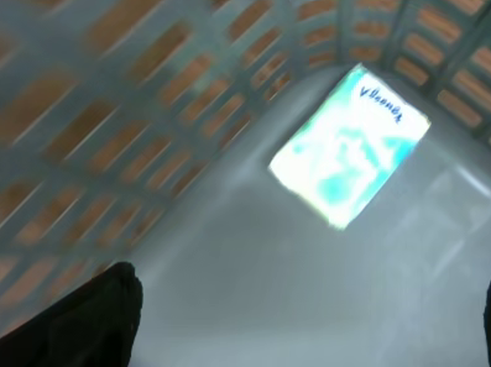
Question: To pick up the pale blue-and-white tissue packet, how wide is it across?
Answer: 5.2 cm

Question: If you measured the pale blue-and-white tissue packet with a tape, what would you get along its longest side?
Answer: 7.6 cm

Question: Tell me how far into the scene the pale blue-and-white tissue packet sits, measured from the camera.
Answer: 21.1 cm

